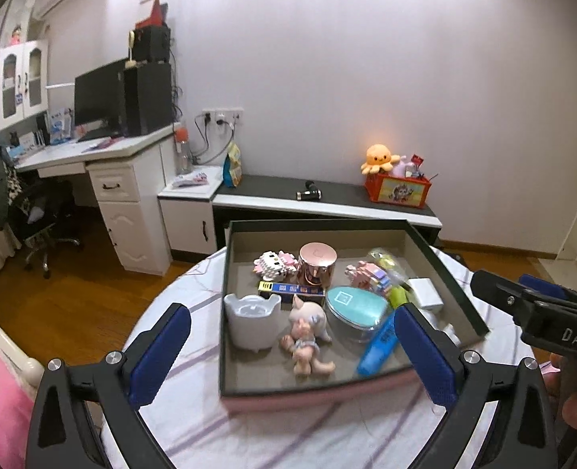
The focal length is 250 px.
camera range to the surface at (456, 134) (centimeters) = 116.7
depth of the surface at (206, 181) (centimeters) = 119.8
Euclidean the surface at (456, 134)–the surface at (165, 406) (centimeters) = 171.0
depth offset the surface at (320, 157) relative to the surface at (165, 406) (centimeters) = 117.9
